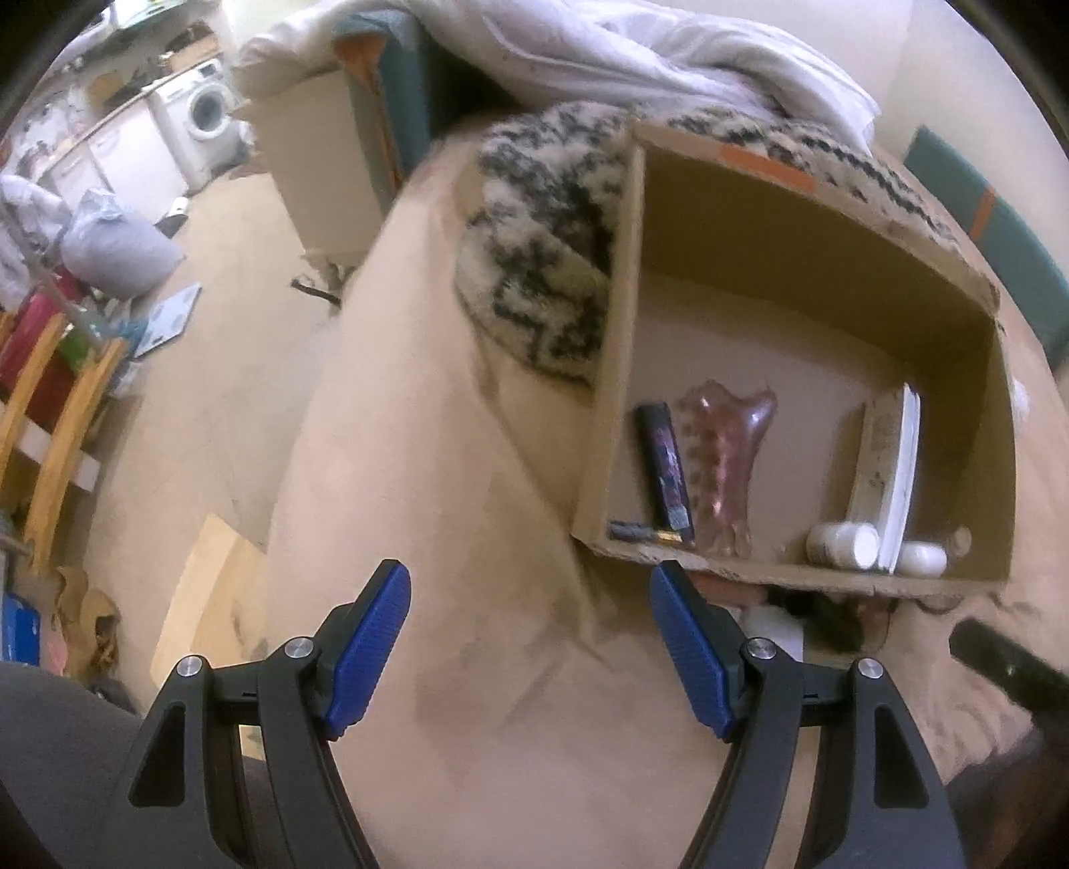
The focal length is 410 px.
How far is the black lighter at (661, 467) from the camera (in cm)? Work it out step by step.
Actual size ~ 7.6 cm
Endpoints: (649, 403), (676, 537)
Apparent size = sqrt((676 - 649)**2 + (537 - 403)**2) = 137 px
Distance from the camera = focal length * actual size / apparent size = 410 * 7.6 / 137 = 22.7 cm
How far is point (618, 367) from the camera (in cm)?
13.4
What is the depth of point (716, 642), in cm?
7.5
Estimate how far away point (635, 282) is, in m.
0.137
